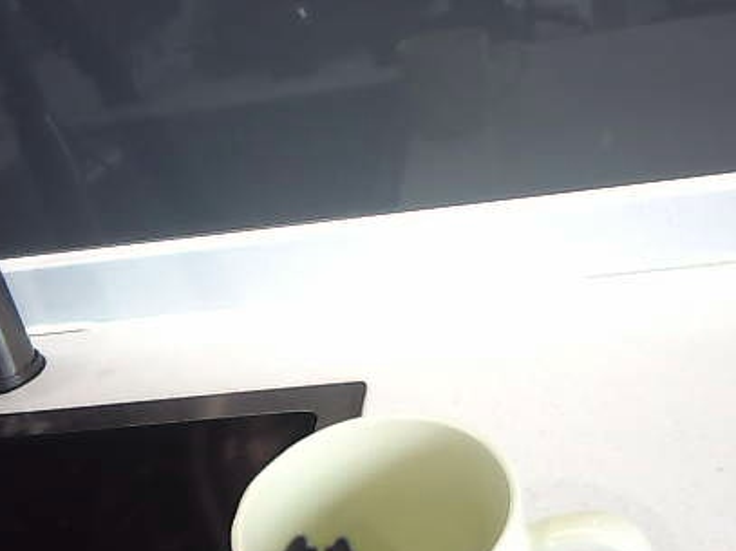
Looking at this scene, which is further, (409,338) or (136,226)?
(136,226)

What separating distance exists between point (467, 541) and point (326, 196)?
32.2cm

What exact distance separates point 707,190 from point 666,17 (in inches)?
4.32

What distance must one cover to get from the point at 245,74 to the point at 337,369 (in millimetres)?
198

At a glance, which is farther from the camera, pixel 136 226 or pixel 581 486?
pixel 136 226

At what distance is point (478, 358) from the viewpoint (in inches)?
18.92

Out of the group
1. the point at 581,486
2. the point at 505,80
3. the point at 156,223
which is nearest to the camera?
the point at 581,486

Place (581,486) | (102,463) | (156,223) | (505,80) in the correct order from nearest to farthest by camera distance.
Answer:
1. (581,486)
2. (102,463)
3. (505,80)
4. (156,223)

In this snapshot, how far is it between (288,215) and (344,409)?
0.169m

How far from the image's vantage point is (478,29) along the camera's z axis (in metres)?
0.500

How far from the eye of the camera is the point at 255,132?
0.546 meters

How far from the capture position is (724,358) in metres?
0.439

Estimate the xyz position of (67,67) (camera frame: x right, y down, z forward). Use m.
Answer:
(-0.193, -0.134, 0.538)

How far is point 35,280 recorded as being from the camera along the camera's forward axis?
59.8cm

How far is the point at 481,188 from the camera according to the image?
0.547 meters

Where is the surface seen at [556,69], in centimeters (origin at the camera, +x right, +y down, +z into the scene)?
(11.7, -12.9, 50.6)

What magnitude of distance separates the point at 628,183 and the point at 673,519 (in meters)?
0.252

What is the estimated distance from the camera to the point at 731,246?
0.521m

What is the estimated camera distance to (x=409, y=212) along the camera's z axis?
0.558m

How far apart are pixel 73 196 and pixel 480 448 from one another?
0.410m

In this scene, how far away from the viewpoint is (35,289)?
602 mm

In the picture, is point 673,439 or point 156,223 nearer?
point 673,439

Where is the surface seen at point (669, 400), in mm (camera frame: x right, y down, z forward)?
(154, 64, 416)
